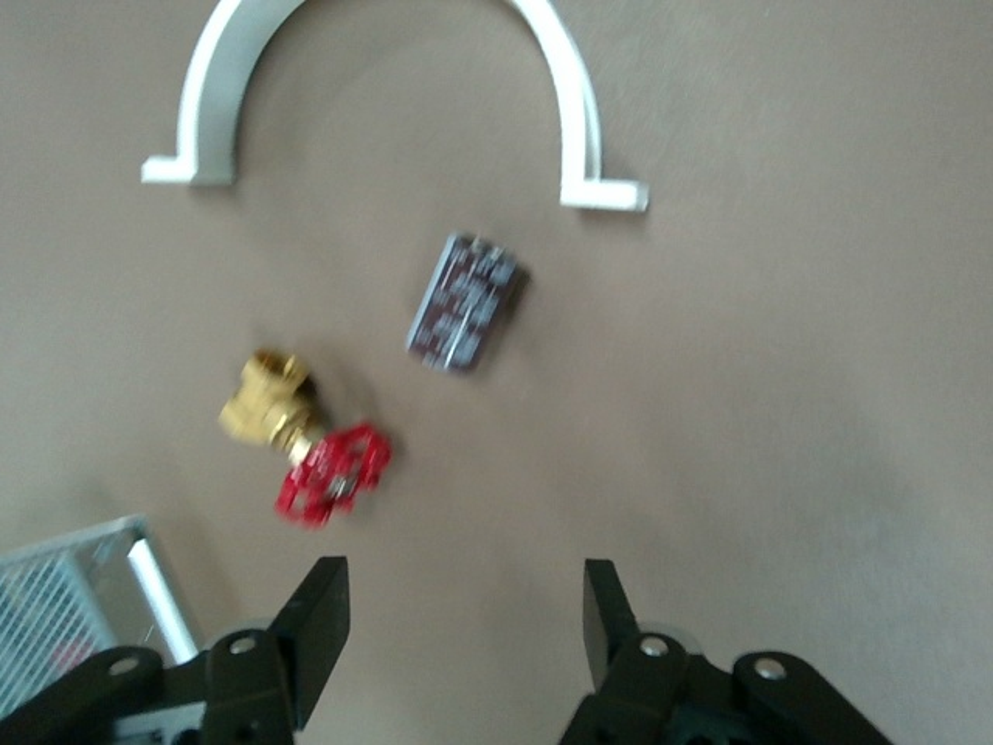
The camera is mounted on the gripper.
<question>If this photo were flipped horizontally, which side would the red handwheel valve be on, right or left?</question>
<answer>right</answer>
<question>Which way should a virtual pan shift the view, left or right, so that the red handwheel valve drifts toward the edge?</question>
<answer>right</answer>
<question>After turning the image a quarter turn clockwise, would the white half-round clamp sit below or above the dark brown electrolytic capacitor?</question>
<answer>above</answer>
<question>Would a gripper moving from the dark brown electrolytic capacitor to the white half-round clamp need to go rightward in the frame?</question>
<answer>no</answer>
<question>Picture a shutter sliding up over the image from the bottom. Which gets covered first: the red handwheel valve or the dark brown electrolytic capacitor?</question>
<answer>the red handwheel valve</answer>
